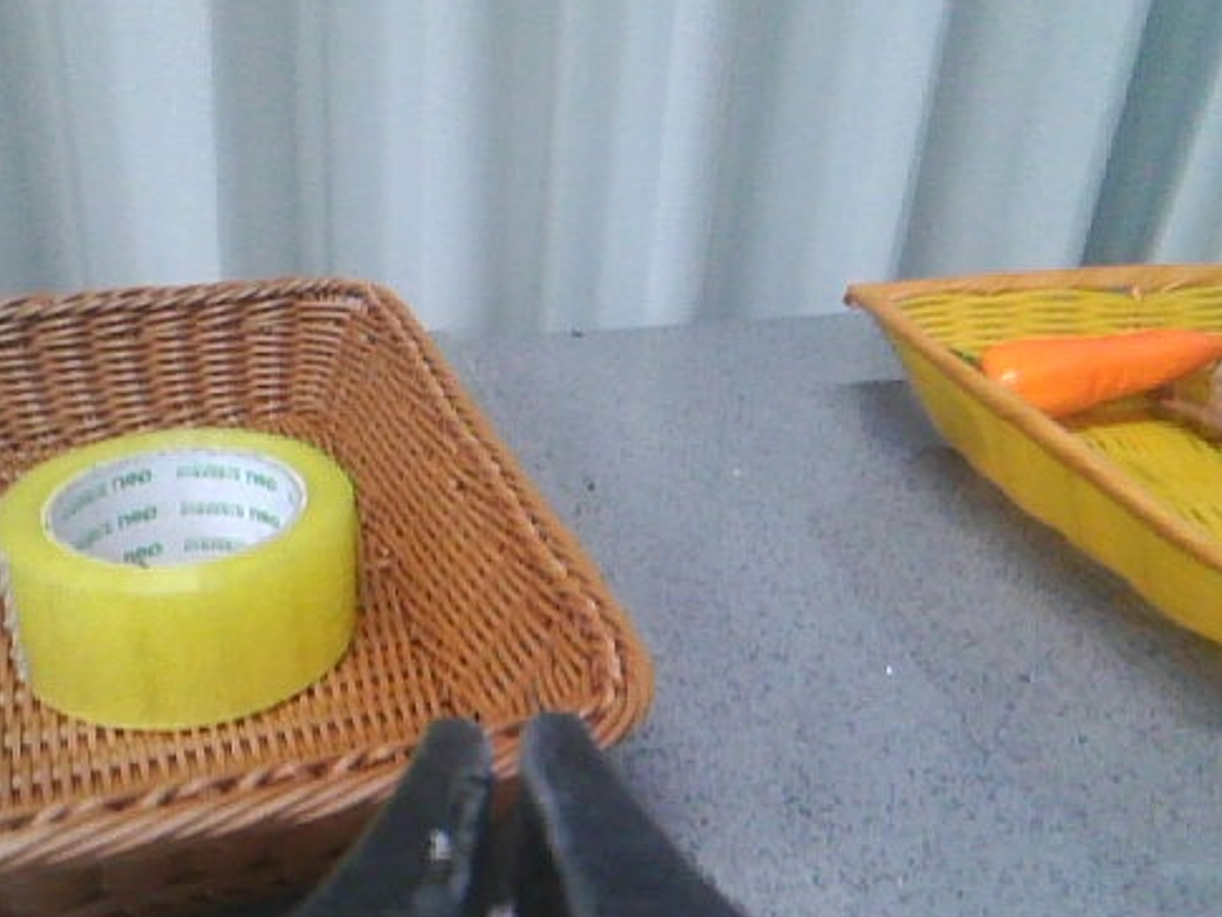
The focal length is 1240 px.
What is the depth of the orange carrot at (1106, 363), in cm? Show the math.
Actual size ≈ 2.9 cm
Edge pixels: (1104, 337), (1109, 400)
Size in pixels = √((1109 - 1104)² + (400 - 337)²) = 63 px
Depth = focal length · actual size / size in pixels = 1240 · 2.9 / 63 = 57.1 cm
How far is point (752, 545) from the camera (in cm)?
50.1
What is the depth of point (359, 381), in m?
0.529
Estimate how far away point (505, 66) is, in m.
0.676
